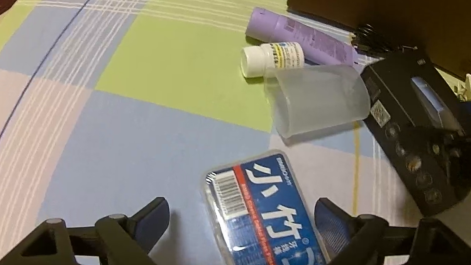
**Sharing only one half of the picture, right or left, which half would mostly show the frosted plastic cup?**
Right

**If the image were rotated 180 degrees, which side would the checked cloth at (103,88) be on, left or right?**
Right

